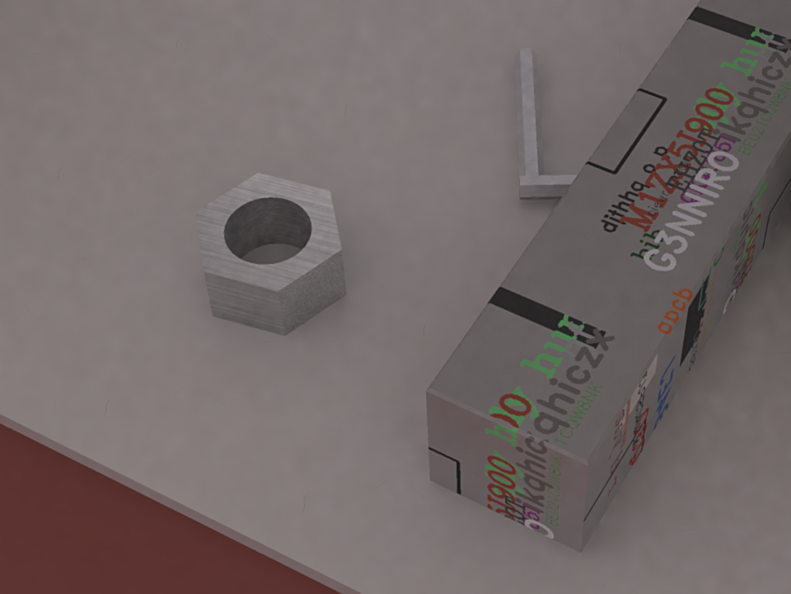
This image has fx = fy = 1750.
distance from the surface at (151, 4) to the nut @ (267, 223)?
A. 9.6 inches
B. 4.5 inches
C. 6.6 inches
B
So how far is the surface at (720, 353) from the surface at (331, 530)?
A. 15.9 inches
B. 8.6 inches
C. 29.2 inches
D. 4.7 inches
D
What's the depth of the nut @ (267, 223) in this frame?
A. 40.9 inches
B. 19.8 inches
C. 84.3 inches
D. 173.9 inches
B
